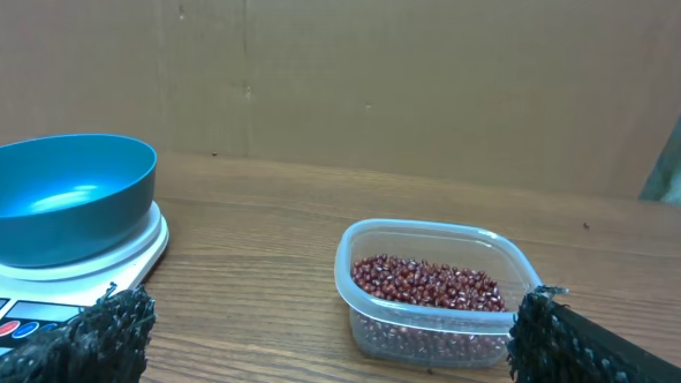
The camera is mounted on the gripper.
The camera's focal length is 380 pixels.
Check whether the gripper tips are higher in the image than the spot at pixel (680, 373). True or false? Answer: True.
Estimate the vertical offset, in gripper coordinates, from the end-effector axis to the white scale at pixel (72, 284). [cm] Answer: Move 14.4 centimetres down.
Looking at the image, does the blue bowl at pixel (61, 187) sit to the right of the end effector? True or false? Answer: False.
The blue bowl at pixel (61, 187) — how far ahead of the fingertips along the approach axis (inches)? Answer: 11.1 inches in the pointing direction.
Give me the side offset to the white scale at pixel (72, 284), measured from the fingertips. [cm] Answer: 22.5 centimetres to the left.
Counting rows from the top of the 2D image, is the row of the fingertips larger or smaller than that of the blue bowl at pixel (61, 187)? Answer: The row number is larger for the fingertips.
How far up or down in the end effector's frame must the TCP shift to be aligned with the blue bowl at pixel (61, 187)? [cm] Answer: The gripper should go 10.8 centimetres down.
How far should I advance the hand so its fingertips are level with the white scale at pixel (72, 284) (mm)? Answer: 172 millimetres or so.
